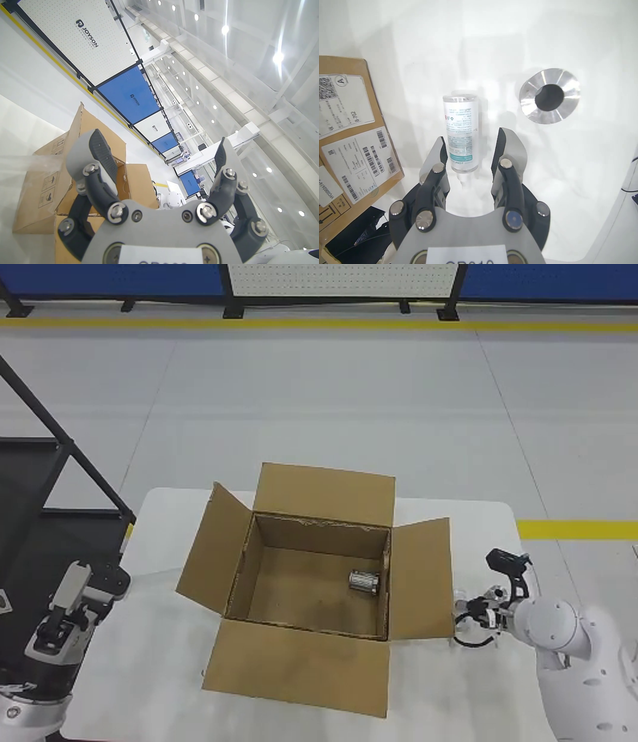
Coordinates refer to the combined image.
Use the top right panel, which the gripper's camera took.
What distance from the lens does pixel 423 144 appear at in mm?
215

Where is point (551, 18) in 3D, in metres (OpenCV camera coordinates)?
(0.072, -0.105, 0.101)

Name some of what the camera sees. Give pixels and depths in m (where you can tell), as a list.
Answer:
- white table [493, 49]: 0.127 m
- white label [460, 125]

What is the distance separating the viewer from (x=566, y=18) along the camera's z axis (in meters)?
0.097

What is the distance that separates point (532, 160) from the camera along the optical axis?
0.525ft

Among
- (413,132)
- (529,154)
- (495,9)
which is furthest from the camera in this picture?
(413,132)

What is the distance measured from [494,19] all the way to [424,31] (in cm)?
8.6

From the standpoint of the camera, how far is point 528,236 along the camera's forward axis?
0.052 meters

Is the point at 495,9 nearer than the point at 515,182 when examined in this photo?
No

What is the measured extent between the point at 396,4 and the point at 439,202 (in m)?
0.232

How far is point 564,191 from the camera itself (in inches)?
6.33

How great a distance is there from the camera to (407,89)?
18.2cm

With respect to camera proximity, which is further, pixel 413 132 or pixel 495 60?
pixel 413 132

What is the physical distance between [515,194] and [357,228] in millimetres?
1170

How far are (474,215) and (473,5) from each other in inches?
12.74

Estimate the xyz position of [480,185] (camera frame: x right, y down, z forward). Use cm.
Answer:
(1.0, 9.2, 20.7)

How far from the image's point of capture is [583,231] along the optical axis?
17.3cm

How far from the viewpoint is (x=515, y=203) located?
0.064 metres
